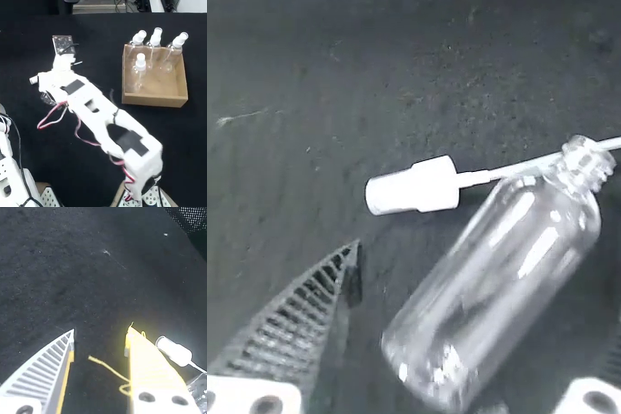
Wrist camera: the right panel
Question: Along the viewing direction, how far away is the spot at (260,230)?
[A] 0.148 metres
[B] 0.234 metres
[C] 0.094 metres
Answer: [B]

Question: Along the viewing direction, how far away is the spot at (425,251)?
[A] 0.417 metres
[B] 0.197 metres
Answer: [B]

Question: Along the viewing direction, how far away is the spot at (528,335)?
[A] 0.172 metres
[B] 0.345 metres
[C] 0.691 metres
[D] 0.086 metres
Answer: [A]

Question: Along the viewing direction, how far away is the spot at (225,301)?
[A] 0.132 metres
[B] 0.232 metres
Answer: [B]

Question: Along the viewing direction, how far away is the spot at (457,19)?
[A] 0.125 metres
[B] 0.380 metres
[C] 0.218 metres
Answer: [C]

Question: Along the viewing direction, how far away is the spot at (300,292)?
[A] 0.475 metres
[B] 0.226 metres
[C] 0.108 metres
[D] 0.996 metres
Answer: [C]

